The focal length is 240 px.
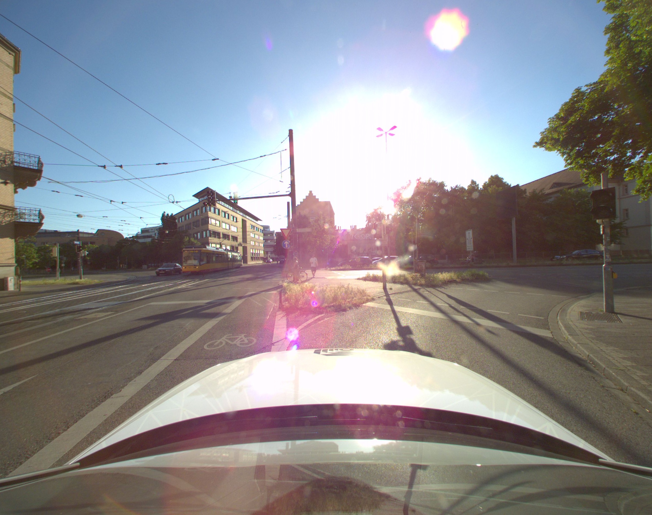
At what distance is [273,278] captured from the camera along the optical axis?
19.3 metres

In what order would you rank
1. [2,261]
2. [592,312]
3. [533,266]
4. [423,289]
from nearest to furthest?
[592,312] < [423,289] < [2,261] < [533,266]

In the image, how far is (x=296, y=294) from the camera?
329 inches

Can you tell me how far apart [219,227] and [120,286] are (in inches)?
2419

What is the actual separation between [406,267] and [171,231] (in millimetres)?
66221

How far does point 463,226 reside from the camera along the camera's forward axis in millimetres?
39613

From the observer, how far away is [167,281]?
65.4 feet

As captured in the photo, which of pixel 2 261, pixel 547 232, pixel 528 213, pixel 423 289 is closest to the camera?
pixel 423 289

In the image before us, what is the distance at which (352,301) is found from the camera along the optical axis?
804cm

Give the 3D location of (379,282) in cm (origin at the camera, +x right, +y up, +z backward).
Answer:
(283, -151, -1414)

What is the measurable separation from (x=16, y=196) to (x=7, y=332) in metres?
17.0

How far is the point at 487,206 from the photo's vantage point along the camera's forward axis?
38342mm

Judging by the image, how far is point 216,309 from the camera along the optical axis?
7.50m

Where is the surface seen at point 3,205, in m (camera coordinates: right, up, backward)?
(-19.88, 3.01, -14.82)

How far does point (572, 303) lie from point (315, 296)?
7.98 metres

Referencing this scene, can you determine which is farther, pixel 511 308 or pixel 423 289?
pixel 423 289

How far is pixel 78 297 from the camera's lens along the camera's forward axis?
11.4m

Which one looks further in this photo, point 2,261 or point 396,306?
point 2,261

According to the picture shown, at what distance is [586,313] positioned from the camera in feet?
20.1

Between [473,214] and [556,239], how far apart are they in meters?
11.3

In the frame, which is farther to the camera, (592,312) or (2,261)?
(2,261)

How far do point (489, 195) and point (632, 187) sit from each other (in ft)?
116

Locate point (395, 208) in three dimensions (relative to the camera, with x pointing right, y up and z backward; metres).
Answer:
(17.52, 12.61, -65.80)
